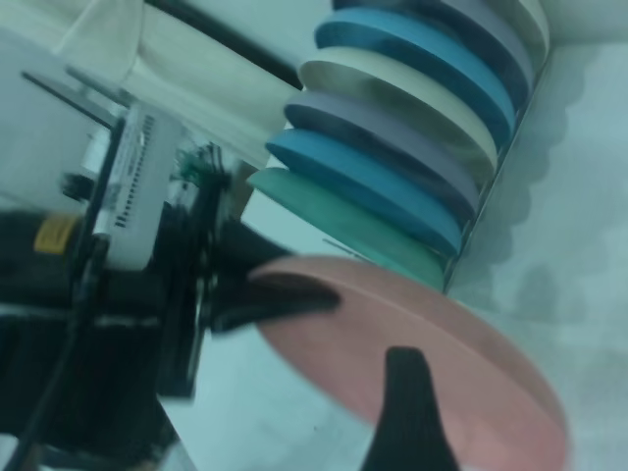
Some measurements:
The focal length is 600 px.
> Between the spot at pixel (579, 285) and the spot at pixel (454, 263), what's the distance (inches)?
4.8 inches
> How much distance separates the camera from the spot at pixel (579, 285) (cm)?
44.9 centimetres
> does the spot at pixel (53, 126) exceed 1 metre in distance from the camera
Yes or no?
yes
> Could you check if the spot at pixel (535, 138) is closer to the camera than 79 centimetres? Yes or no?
yes
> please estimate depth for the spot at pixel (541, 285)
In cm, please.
47.5 centimetres
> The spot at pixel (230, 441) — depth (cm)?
74.3 centimetres
